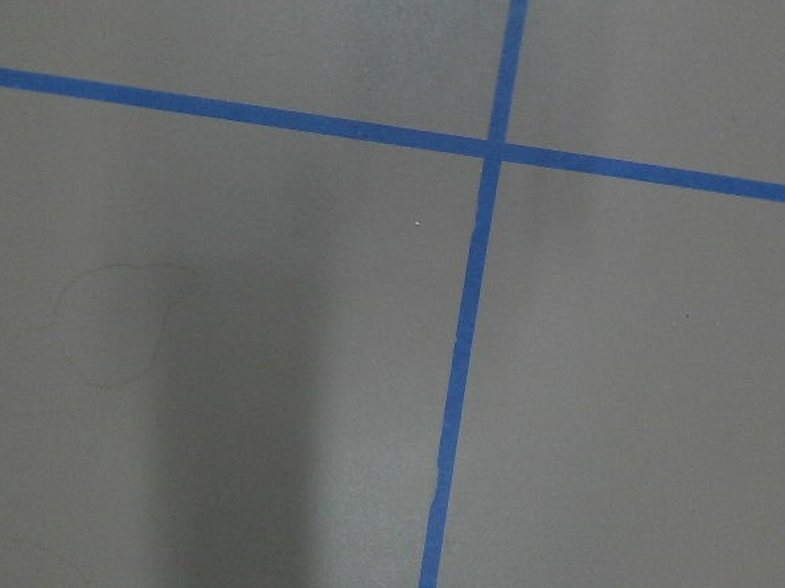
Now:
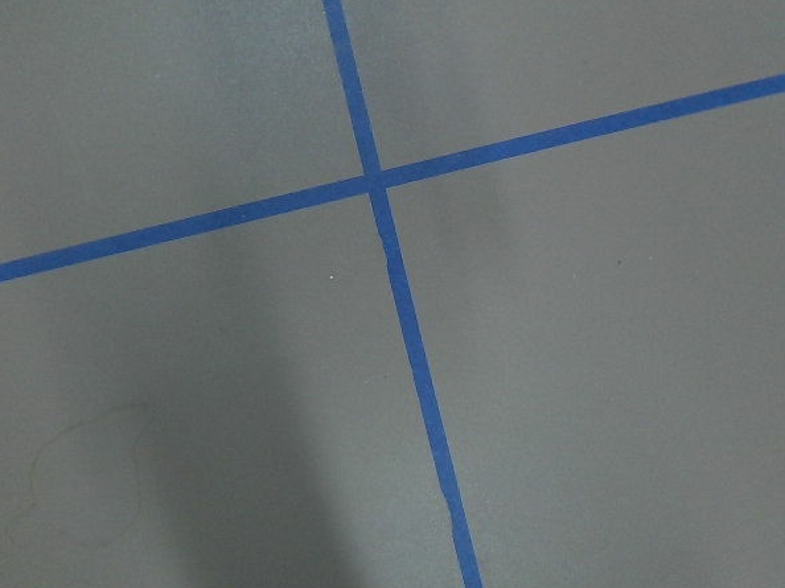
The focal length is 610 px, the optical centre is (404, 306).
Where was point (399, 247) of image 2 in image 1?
[491, 221]
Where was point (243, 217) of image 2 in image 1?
[359, 133]
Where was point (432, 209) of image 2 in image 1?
[536, 198]
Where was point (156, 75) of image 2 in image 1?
out of view
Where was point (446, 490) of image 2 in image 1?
[441, 462]
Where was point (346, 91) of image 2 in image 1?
[502, 55]
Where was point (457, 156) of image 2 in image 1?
[580, 158]
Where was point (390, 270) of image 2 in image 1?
[474, 238]
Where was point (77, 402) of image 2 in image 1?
[134, 242]
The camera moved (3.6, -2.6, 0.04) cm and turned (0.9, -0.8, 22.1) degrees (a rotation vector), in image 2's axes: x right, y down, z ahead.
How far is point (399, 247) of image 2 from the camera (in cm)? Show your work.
Match in image 1: (491, 221)
Lens distortion: small
Without the rotation = (491, 221) rotated by (-0.9, 0.8, -22.1) degrees = (463, 202)
Shift in x = 463 - 399 = 64 px
Pixels from centre = 463 - 404 = 59 px
Depth = (focal length * move right - pixels from centre * move ahead) / shift = (610 * 3.6 - 59 * 0.04) / 64 = (2196 - 2.36) / 64 = 2193.64 / 64 = 34.3 cm
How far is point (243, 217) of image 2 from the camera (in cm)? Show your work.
Match in image 1: (359, 133)
Lens distortion: small
Without the rotation = (359, 133) rotated by (-0.9, 0.8, -22.1) degrees = (308, 171)
Shift in x = 308 - 243 = 65 px
Pixels from centre = 308 - 404 = -96 px
Depth = (focal length * move right - pixels from centre * move ahead) / shift = (610 * 3.6 - (-96) * 0.04) / 65 = (2196 - (-3.84)) / 65 = 2199.84 / 65 = 33.8 cm
